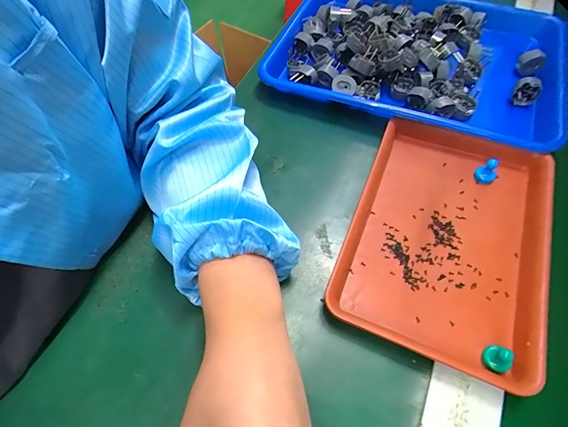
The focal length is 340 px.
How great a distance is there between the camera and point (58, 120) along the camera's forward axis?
0.20 metres

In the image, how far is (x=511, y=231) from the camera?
1.057 feet

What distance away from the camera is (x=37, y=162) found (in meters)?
0.20

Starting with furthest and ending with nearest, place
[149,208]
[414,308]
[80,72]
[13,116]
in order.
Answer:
[149,208] > [414,308] > [80,72] > [13,116]

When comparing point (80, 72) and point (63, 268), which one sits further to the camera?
point (63, 268)

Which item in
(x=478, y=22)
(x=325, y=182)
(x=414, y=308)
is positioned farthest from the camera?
(x=478, y=22)

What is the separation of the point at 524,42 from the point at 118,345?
63.6 centimetres

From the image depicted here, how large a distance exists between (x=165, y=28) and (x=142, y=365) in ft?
0.88

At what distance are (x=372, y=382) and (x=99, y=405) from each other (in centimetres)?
20.9

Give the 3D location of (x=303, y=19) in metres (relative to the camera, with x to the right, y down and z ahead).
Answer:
(0.028, -0.288, 0.509)

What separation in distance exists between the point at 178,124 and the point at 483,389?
310 mm

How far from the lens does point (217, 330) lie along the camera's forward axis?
229mm

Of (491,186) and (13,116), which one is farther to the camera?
(491,186)

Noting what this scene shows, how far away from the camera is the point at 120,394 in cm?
25.9

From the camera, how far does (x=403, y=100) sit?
0.41m

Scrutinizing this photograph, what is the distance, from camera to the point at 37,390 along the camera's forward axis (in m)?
0.26

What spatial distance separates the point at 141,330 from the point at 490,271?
0.30m

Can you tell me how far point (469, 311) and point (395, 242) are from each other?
8.0 cm

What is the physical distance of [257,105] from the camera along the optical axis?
42.7 cm

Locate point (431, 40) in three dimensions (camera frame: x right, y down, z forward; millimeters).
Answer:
(189, -222, 450)

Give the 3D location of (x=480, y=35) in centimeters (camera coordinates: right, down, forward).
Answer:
(27.7, -25.2, 50.0)

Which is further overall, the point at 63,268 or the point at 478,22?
the point at 478,22

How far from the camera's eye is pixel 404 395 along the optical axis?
0.849 ft
